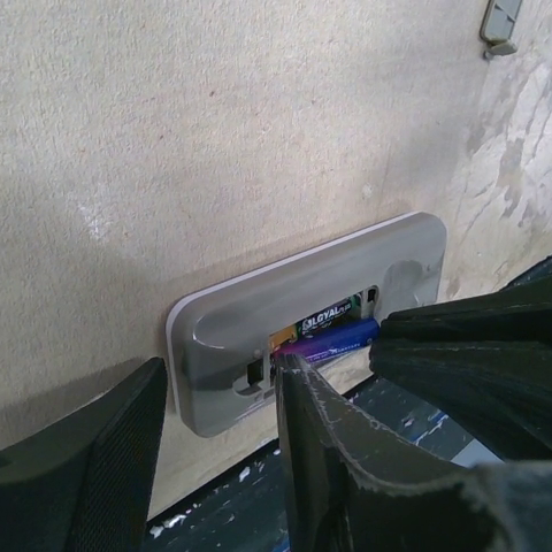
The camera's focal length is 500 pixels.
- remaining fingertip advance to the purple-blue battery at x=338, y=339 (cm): 2
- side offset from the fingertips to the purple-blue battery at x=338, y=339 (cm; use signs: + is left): -4
